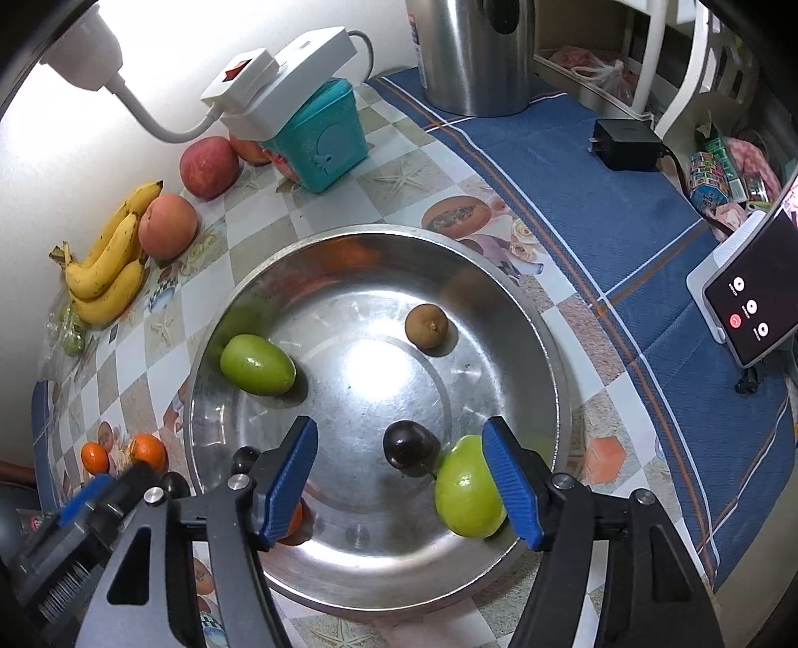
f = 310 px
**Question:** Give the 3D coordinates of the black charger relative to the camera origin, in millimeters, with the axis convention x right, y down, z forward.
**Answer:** [202, -178, 173]

